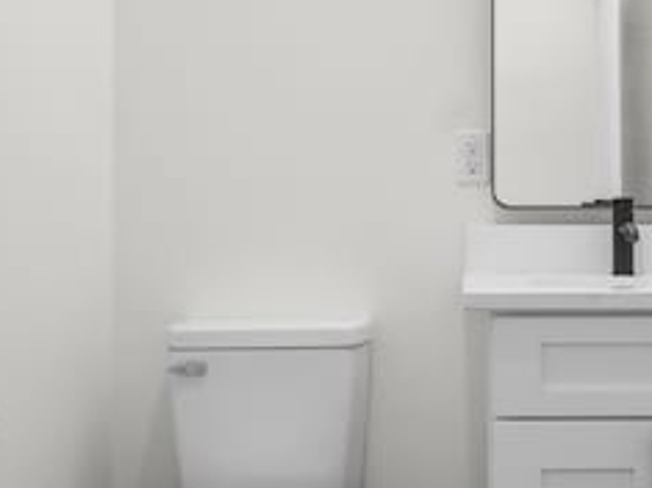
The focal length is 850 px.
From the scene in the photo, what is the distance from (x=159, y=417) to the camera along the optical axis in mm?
1956

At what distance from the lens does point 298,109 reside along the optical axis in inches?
73.2

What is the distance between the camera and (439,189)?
1.81 meters

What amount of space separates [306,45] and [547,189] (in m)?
0.61

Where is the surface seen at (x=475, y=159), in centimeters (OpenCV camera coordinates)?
(33, -18, 179)

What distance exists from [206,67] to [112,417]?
0.78m

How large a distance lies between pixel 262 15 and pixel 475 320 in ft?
2.66

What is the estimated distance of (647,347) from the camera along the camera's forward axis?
1.26 metres

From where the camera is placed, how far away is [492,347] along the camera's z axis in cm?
132

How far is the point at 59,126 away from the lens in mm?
1719

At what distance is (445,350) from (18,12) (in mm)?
1047

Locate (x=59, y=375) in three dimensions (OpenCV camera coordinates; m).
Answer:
(-0.49, 0.24, 1.74)

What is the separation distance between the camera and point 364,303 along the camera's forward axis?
1.85 metres

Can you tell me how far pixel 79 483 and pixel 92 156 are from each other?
658 mm

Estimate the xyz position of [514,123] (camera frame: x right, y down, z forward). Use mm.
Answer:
(408, -260, 1757)

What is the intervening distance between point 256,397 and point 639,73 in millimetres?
1038

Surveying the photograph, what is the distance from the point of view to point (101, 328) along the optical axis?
1.91m

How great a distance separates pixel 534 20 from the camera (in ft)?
5.71
